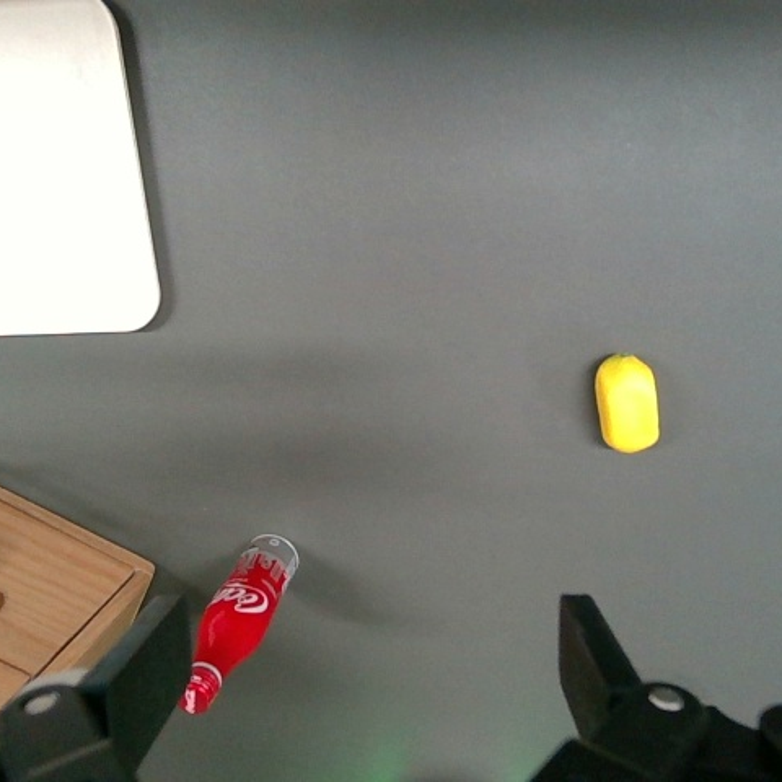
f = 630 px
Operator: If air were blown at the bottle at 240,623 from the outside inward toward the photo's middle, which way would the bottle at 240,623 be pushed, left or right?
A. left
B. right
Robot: B
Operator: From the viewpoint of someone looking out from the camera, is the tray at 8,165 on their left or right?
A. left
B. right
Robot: A
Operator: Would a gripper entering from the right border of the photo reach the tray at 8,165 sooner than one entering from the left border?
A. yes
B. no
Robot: B
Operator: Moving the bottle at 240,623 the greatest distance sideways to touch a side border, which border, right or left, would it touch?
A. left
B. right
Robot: B
